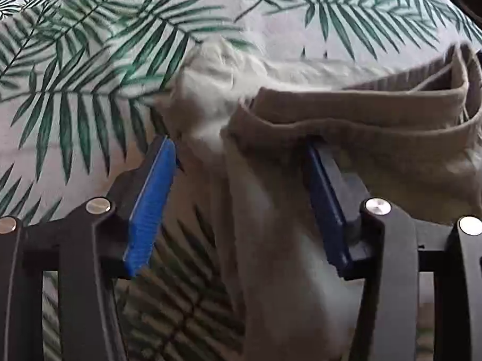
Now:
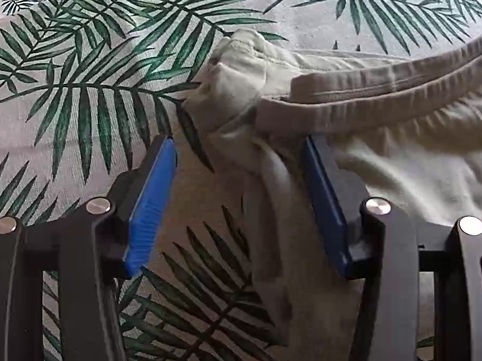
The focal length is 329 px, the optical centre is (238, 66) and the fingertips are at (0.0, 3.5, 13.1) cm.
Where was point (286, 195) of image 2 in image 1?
[256, 194]
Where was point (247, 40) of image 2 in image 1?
[215, 48]
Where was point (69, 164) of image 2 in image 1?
[52, 166]
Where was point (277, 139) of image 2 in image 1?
[249, 142]
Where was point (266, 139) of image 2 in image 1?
[235, 141]
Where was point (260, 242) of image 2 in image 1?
[226, 236]
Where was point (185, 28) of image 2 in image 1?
[159, 36]
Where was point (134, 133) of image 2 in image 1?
[112, 137]
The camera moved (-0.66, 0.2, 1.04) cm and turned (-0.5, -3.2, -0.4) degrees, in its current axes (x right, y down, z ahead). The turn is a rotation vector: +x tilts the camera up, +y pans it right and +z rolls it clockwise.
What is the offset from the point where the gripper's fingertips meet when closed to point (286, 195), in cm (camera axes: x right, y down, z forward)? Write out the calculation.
In image 1: (256, 194)
Lens distortion: too large to triangulate
Depth ≈ 11.2 cm
Right of the camera ≈ 1.7 cm
Down from the camera ≈ 4.7 cm
Offset = (right, down, depth) - fingertips = (1.7, 4.7, 11.2) - (0.0, 3.5, 13.1) = (1.7, 1.2, -1.9) cm
Would closing now pinch that exact spot? yes
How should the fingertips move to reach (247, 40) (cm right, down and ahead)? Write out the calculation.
In image 1: (215, 48)
Lens distortion: small
Corrected for the turn = (215, 48) rotated by (0.5, 3.2, 0.4) degrees = (234, 45)
Shift in x = 234 - 247 = -13 px
Pixels from centre = 234 - 238 = -4 px
Depth = (focal length · move right - pixels from centre · move ahead) / shift = (329 · (-0.66) - (-4) · 1.04) / (-13) = (-217.14 - (-4.16)) / (-13) = -212.98 / (-13) = 16.4 cm
Right of the camera = (x - centre x) · depth / focal length = (247 - 238) · 16.4 / 329 = 0.4 cm
Down from the camera = (y - centre y) · depth / focal length = (40 - 66) · 16.4 / 329 = -1.3 cm
Offset = (right, down, depth) - fingertips = (0.4, -1.3, 16.4) - (0.0, 3.5, 13.1) = (0.4, -4.8, 3.3) cm
Would closing now pinch that exact spot? no
